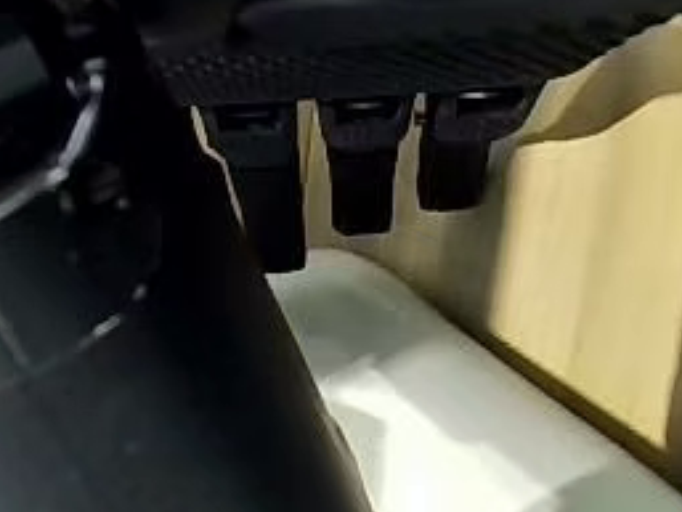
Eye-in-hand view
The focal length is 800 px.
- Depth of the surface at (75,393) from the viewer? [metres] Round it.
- 0.06 m
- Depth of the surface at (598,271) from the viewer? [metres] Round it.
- 0.17 m
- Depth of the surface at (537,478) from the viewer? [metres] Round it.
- 0.14 m
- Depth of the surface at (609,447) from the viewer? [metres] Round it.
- 0.14 m
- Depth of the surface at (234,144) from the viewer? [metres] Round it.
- 0.13 m
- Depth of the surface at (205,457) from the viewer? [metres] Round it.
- 0.06 m
